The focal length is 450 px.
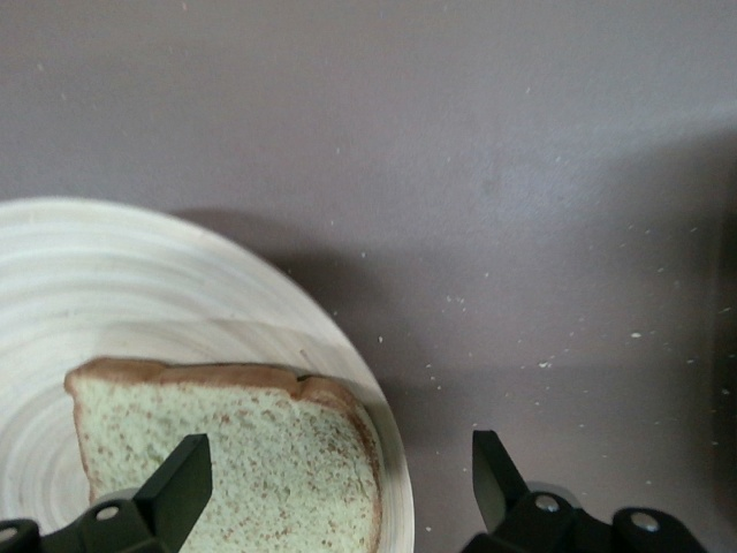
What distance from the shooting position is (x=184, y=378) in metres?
0.198

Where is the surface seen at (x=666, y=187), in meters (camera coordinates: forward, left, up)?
(0.214, -0.143, 0.044)

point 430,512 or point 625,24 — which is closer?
point 625,24

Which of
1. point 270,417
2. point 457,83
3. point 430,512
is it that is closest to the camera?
point 270,417

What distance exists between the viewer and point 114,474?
0.667 feet

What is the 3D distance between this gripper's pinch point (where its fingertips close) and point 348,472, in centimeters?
3.6

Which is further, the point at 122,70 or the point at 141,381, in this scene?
the point at 122,70

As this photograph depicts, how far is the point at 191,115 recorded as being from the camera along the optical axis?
0.731ft

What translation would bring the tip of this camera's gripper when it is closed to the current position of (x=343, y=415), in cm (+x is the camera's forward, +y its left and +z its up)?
(2.3, 0.1, 0.2)

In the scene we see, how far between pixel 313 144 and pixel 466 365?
135mm

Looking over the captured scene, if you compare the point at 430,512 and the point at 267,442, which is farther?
the point at 430,512

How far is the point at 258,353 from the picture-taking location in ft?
0.687

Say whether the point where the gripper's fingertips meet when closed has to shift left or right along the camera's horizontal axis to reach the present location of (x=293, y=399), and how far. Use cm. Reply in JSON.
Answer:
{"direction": "left", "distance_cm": 2.2}

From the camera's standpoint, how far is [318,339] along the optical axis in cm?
20.3

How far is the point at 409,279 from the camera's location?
225mm

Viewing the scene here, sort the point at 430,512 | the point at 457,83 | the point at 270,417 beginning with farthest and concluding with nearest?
the point at 430,512, the point at 457,83, the point at 270,417

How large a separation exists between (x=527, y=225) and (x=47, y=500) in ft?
0.943

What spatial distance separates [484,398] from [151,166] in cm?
20.8

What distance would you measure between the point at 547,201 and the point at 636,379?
101 mm

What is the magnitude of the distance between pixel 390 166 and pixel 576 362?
13.6 centimetres

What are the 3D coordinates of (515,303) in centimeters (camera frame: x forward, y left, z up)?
(22.3, -7.2, -1.3)

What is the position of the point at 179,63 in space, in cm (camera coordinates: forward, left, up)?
(22.1, 9.6, 10.7)

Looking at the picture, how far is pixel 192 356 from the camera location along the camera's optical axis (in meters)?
0.216

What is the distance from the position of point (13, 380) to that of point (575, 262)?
288mm

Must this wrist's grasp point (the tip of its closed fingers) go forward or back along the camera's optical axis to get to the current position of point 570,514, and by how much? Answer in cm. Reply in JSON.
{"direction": "back", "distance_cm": 6.4}

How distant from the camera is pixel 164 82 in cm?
22.2

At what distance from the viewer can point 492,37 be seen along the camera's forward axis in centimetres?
21.1
